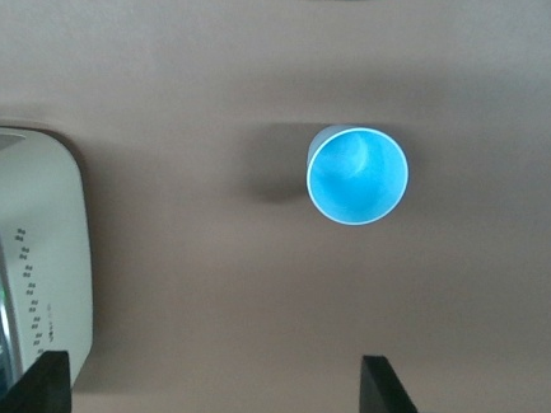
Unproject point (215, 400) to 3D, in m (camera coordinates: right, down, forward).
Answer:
(-0.065, 0.211, 0.536)

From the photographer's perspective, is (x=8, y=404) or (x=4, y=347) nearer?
(x=8, y=404)

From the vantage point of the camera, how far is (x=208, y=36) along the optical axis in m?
0.417

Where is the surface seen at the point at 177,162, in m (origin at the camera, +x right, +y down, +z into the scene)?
(-0.091, -0.041, 0.450)

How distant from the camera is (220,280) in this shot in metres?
0.490

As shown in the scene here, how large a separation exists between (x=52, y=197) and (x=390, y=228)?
30.4cm

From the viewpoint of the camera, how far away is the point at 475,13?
425mm

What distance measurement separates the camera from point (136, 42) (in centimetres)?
41.5

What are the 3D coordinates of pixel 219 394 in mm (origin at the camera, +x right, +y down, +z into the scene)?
(-61, 203, 533)

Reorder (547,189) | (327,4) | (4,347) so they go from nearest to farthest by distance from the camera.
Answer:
(4,347) < (327,4) < (547,189)

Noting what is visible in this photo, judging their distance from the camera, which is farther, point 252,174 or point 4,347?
point 252,174

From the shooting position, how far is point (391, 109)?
0.447 m

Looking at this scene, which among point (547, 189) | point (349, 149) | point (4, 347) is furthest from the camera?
point (547, 189)

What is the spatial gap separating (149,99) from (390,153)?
21.2 cm

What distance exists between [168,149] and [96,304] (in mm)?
180

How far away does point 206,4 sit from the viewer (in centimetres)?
40.9

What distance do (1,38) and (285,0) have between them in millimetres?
246

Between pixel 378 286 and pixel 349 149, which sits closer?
pixel 349 149

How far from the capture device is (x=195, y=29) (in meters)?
0.415

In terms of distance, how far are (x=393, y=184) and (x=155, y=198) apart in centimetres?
21.6

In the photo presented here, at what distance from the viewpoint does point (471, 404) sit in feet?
1.815

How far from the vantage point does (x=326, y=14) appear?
41.8cm

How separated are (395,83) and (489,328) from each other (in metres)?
0.275
